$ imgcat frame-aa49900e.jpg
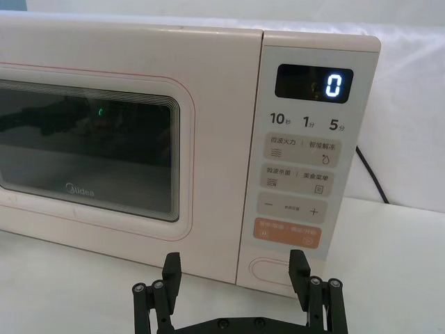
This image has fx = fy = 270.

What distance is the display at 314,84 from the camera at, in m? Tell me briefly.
Around 0.199 meters.

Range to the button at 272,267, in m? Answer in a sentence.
That's 0.265 meters.

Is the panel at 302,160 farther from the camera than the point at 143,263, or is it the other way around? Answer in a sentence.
The point at 143,263 is the more distant one.

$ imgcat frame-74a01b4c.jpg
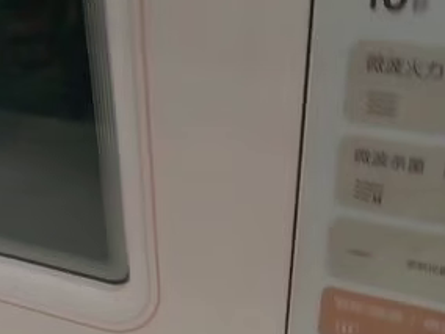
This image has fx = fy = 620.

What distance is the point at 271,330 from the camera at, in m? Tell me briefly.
Around 0.213 meters.

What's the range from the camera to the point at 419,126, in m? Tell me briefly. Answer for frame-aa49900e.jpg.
Around 0.446 meters.

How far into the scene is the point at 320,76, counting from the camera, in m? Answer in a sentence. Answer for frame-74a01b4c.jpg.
The point at 320,76 sits about 0.169 meters away.

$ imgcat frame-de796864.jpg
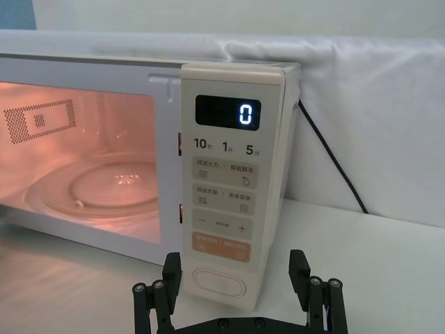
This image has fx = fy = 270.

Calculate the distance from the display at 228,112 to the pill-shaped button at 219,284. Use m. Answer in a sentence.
They're about 0.179 meters apart.

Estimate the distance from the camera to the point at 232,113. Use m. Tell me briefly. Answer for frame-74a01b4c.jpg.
0.184 meters.

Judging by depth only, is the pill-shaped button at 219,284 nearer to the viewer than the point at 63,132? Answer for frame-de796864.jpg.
yes

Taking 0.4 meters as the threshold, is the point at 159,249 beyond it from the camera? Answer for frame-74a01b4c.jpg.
no

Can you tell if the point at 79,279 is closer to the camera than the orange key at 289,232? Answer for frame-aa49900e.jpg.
no

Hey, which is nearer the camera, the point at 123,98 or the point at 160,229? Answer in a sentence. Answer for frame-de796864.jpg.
The point at 160,229 is nearer the lens.

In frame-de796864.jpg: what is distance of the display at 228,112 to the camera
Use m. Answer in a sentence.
The display at 228,112 sits about 0.216 meters away.

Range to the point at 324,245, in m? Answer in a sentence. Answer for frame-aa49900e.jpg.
Its depth is about 0.245 meters.

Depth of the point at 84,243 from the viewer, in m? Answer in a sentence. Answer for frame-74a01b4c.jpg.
The point at 84,243 sits about 0.237 meters away.

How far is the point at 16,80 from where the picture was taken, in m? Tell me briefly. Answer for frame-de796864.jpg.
Roughly 0.267 meters from the viewpoint.

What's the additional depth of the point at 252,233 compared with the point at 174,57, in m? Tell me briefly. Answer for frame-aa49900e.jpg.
By about 0.040 meters.

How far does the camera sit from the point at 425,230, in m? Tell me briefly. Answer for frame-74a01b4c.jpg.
0.176 meters.

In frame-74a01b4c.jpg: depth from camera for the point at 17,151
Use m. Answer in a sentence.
Its depth is about 0.230 meters.

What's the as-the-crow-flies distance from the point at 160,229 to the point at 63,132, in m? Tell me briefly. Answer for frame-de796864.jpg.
Estimated: 0.379 meters.

